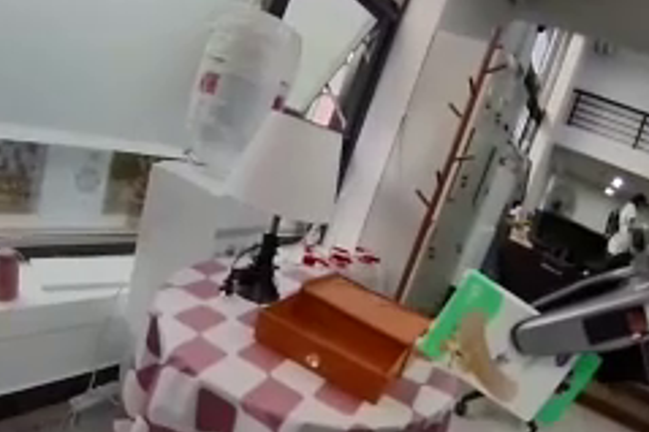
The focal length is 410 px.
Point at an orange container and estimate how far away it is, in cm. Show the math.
Position in the image: (335, 327)
Edge pixels: (286, 298), (402, 364)
Size in pixels = √((402 - 286)² + (364 - 298)²) = 133 px
True size ≈ 25.0 cm
Depth = focal length × true size / size in pixels = 410 × 25.0 / 133 = 77.1 cm
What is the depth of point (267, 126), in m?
0.710
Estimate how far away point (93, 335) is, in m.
1.151
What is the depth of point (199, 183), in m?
1.027
